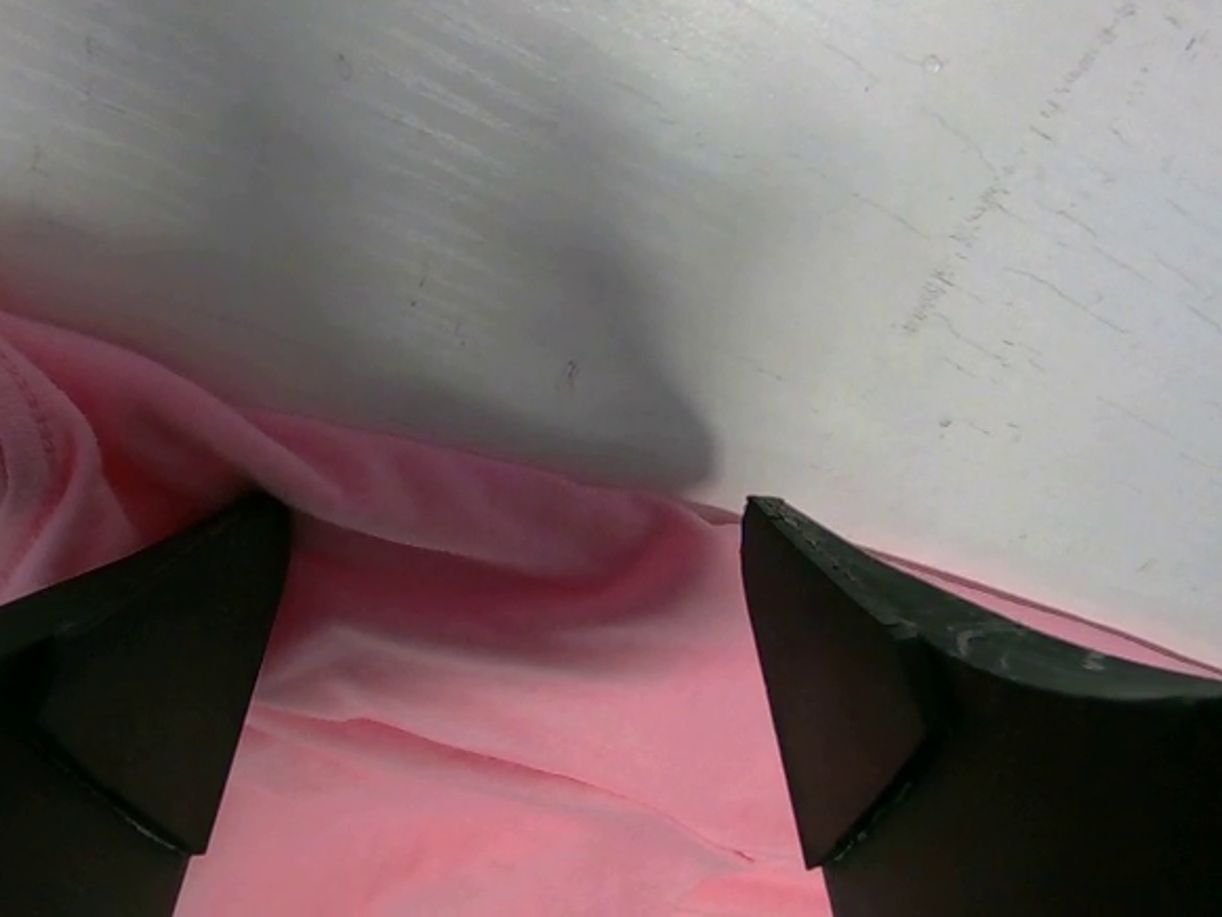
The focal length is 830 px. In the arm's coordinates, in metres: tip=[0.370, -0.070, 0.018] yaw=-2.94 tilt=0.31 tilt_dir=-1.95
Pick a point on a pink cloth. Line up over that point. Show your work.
Pink cloth: pixel (507, 718)
Where the gripper would land: (506, 508)
Offset right in the picture ≈ -0.002 m
Offset up in the picture ≈ -0.049 m
Picture right, in the arm's axes = (cos(yaw), sin(yaw)) = (cos(-2.94), sin(-2.94)) = (-0.980, -0.200)
Picture up, in the arm's axes = (-sin(yaw), cos(yaw)) = (0.200, -0.980)
Move = offset right × picture right + offset up × picture up = -0.002 × (-0.980, -0.200) + (-0.049) × (0.200, -0.980) = (-0.008, 0.048) m
New position = tip + move = (0.370, -0.070) + (-0.008, 0.048) = (0.362, -0.022) m
Distance to move = √((-0.008)² + 0.048²) = 0.049 m
Lined up before the move (within 0.02 m)? 0.049 ≥ 0.02, so no
